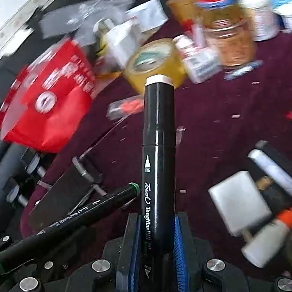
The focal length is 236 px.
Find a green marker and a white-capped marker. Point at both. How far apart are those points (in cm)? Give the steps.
Green marker: pixel (75, 222), depth ~ 17.7 cm
White-capped marker: pixel (158, 151), depth ~ 11.2 cm
Difference in the image plane ~ 8.4 cm
Depth difference = 17.7 - 11.2 = 6.5 cm
Total distance = sqrt(difference in the image plane**2 + depth difference**2) = sqrt(8.4**2 + 6.5**2) = 10.6 cm
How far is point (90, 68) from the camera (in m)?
0.850
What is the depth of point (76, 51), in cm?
76.9
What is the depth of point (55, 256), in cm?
15.4
